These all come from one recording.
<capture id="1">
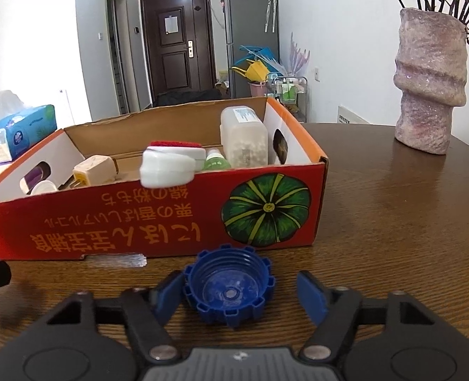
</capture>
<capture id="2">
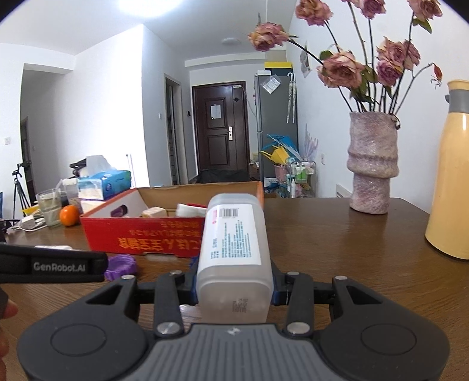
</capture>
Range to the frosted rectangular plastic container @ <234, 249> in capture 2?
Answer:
104 millimetres.
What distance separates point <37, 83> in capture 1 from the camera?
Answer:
1999 millimetres.
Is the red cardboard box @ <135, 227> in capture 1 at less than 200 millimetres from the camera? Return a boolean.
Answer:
True
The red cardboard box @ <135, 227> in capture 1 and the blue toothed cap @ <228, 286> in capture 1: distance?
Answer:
74 millimetres.
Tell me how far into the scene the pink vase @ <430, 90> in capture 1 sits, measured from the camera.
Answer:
288 millimetres.
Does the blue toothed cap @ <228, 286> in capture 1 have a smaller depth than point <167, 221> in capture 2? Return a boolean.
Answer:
True
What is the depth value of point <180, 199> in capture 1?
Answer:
160 millimetres.
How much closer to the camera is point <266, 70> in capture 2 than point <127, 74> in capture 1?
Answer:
484 millimetres.
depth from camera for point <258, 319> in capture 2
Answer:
96 millimetres.
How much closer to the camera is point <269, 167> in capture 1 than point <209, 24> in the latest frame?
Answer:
2467 millimetres.
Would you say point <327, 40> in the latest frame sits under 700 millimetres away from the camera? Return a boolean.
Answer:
False
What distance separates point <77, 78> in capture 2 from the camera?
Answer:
2464 millimetres.
